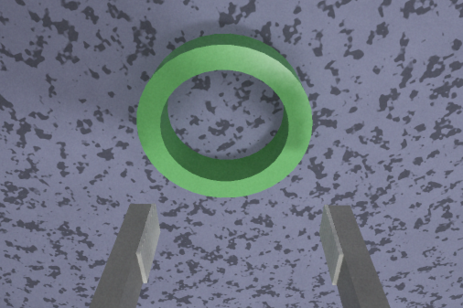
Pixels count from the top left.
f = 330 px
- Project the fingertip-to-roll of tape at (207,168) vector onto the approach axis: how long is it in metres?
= 0.064
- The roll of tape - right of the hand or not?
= No
